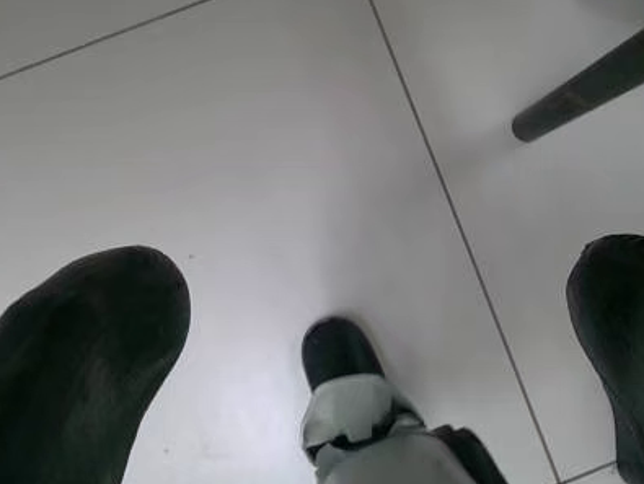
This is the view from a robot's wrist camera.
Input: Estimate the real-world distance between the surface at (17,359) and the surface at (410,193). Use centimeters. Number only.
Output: 59.4
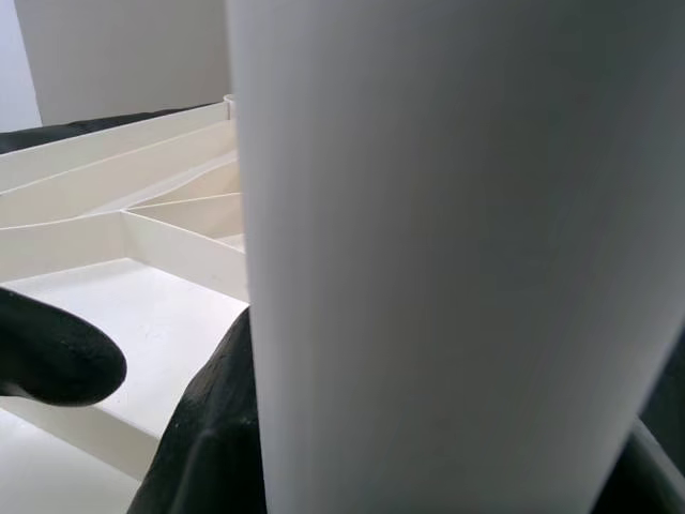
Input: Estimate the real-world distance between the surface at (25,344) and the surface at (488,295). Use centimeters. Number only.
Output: 10.0
